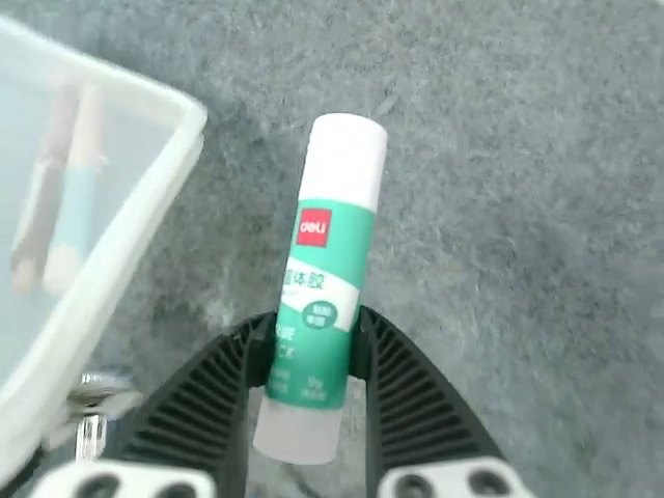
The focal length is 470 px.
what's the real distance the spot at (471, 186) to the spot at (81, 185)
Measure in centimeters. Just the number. 24.2
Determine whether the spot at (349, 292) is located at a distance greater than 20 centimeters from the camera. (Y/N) N.
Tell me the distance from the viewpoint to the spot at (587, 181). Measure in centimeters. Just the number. 30.3
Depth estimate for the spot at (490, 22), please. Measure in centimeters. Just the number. 31.4
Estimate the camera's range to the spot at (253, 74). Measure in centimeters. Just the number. 30.3
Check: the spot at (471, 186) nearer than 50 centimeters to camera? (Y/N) Y.
